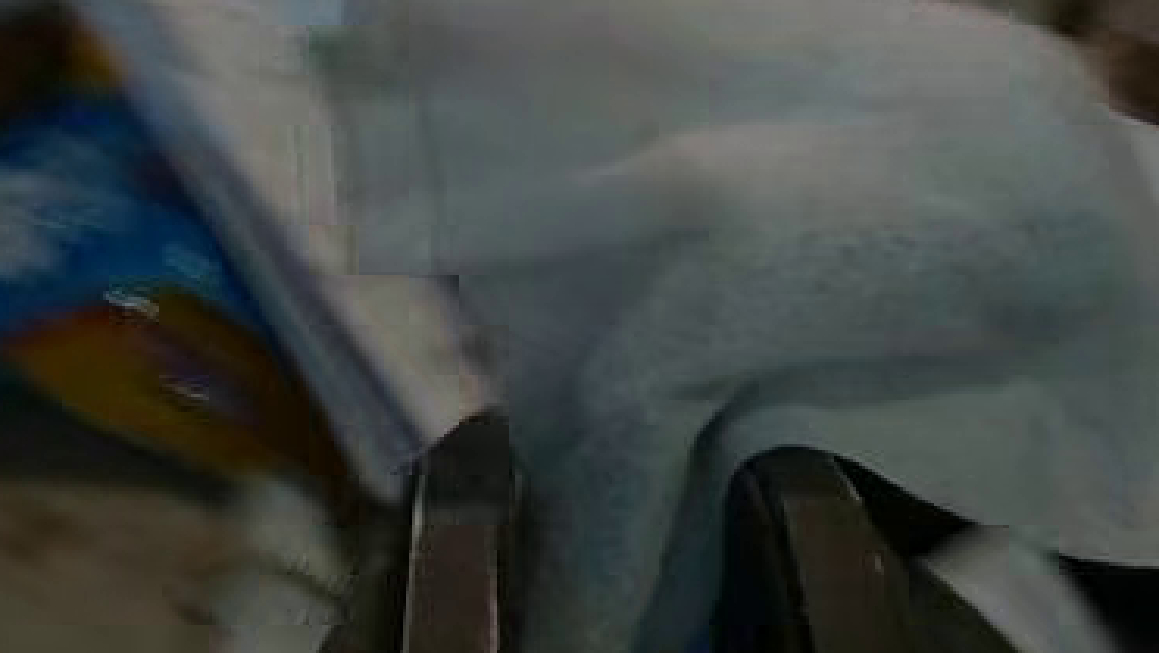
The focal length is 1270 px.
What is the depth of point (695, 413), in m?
0.098
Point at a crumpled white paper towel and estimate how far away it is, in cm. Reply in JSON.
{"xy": [760, 198], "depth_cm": 9.8}
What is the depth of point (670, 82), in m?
0.105
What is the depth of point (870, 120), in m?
0.103
